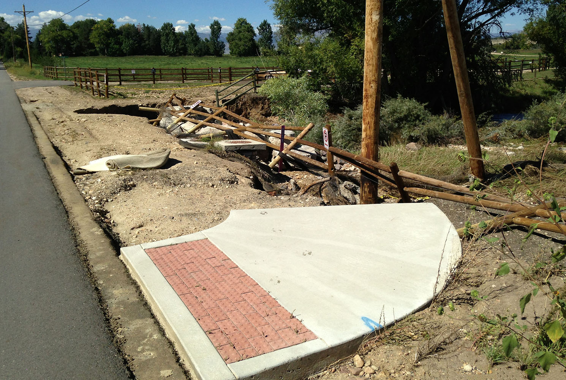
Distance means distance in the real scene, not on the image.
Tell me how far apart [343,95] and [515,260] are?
18.3 metres

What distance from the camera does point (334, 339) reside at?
365 cm

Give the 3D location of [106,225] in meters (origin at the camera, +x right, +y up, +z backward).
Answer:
(-2.57, -0.52, -6.63)

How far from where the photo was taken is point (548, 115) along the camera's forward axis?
46.3ft

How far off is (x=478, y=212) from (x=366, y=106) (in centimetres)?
260

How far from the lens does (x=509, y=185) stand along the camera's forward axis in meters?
8.04

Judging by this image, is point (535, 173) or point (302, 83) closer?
point (535, 173)

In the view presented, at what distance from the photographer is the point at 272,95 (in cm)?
2158

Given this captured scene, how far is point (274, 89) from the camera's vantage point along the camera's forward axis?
849 inches

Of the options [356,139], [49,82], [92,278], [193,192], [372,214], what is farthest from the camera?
[49,82]

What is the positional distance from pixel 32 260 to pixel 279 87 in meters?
17.4

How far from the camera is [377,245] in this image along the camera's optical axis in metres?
5.50

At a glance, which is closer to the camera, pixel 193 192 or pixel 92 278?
pixel 92 278

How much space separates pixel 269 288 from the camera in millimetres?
4492

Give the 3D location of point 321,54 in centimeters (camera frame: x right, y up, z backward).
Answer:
(172, 604, -2027)

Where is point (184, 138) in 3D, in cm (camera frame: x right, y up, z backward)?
(-287, 151, -1327)

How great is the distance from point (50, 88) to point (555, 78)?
32.9m

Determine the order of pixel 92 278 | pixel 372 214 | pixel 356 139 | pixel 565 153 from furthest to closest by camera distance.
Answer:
pixel 356 139
pixel 565 153
pixel 372 214
pixel 92 278

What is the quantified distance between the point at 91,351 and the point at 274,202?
436cm

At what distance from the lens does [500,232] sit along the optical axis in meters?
5.82

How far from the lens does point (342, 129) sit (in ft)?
50.0

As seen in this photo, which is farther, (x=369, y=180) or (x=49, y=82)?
(x=49, y=82)

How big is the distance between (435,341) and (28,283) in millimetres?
4060
